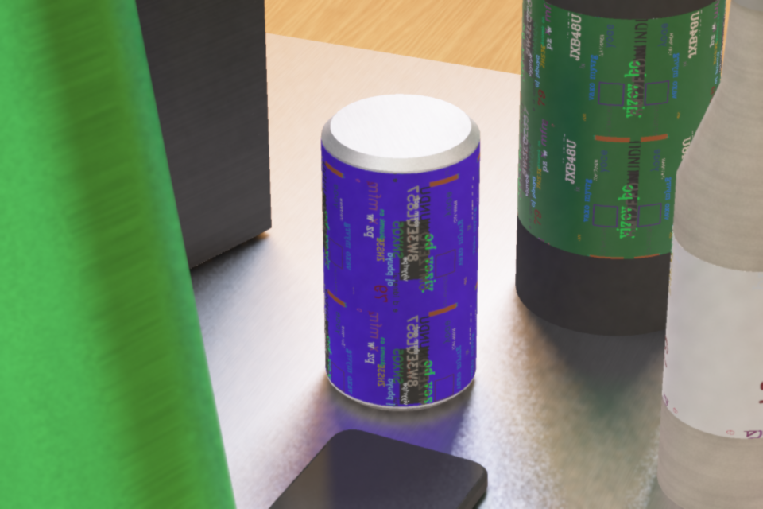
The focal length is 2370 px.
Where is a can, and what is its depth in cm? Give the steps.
Pixel: (400, 250)
Edge pixels: (400, 95), (400, 410)
Apparent span = 410 − 95 = 315 px
Real span ≈ 13.4 cm
Depth = focal length × real span / apparent span = 2370 × 13.4 / 315 = 100.8 cm
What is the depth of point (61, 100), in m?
0.43
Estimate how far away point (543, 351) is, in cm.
105.2
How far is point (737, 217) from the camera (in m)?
0.88
